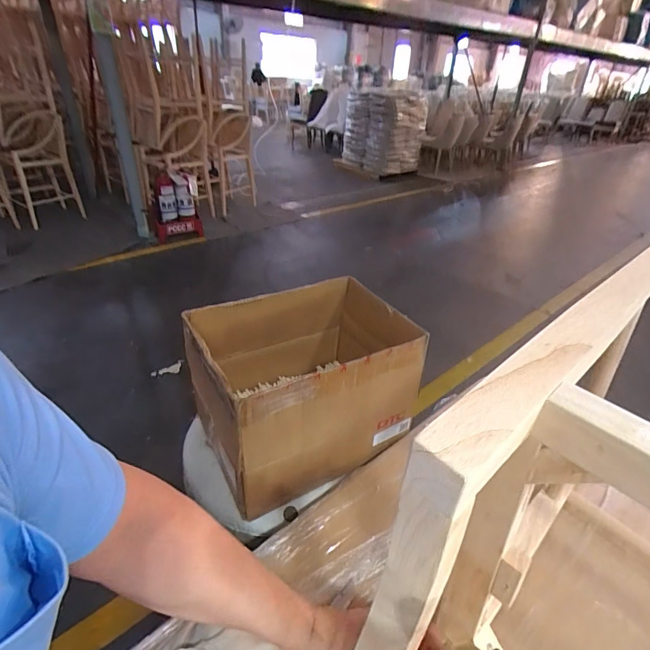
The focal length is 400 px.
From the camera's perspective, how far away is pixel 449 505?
0.798 feet

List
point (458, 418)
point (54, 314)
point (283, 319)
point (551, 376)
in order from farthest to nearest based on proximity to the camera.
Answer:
point (54, 314) > point (283, 319) > point (551, 376) > point (458, 418)

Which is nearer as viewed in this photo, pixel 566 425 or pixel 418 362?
pixel 566 425

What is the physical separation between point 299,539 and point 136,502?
0.384 meters

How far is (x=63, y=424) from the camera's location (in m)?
0.310

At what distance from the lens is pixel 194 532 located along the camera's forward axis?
15.42 inches

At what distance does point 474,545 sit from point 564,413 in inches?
7.64

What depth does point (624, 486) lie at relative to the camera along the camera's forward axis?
261mm

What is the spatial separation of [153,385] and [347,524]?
1695mm

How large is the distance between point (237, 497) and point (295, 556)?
0.144 metres

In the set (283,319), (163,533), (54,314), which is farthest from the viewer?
(54,314)

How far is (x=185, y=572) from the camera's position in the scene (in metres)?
0.374

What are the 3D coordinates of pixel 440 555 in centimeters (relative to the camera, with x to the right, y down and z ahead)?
(7.8, 15.5, 26.9)

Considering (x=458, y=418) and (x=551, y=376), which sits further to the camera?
(x=551, y=376)

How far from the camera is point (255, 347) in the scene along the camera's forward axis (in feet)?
2.966

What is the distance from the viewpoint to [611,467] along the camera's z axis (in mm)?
263

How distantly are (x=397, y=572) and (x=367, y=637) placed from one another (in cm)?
7.9

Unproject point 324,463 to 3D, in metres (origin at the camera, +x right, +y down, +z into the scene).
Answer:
(-0.001, 0.273, 0.784)

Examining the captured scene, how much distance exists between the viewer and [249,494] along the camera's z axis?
0.693 meters

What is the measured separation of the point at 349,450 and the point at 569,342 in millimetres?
544

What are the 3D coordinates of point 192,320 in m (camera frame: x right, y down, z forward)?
(-0.265, -0.009, 0.796)

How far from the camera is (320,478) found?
80.4 cm

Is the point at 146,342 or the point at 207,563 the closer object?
the point at 207,563
